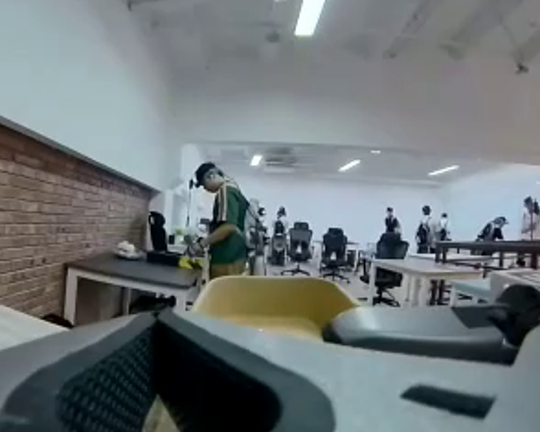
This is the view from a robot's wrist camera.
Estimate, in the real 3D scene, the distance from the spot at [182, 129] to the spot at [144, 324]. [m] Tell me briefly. It comes to 3.57 m.
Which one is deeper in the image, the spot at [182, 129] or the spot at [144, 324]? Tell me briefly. The spot at [182, 129].
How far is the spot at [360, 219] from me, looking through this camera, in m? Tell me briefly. Roughly 6.46 m.
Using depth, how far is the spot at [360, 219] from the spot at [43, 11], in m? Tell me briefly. I get 6.49 m.
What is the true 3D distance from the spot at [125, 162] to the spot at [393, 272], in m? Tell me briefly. I'd say 3.66 m.
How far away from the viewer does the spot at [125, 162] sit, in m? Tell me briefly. Somewhere near 1.99 m.
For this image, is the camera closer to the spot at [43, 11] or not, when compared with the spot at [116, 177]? Yep
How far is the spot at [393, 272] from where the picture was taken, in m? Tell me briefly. Around 3.99 m.
